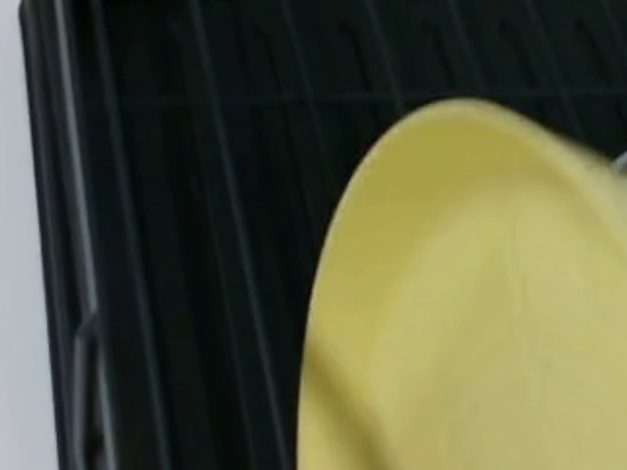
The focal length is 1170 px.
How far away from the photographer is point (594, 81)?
374 millimetres

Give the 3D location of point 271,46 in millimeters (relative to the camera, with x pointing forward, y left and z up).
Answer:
(365, 13, 58)

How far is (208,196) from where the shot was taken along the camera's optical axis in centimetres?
33.5

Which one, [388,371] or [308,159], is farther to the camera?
[308,159]

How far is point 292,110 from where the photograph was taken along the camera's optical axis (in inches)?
13.93

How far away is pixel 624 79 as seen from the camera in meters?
0.38

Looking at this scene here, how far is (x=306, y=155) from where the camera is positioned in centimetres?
34.7

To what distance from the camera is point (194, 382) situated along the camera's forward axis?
308 millimetres

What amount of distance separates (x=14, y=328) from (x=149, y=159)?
0.06 meters

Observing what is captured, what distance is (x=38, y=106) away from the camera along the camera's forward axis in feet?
1.11

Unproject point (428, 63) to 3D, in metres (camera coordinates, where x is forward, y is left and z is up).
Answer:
(0.370, -0.036, 0.054)

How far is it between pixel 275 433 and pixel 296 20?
138mm

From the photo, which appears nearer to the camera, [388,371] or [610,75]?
[388,371]

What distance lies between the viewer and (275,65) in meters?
0.36

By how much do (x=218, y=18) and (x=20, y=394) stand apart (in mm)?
129

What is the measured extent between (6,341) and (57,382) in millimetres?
20
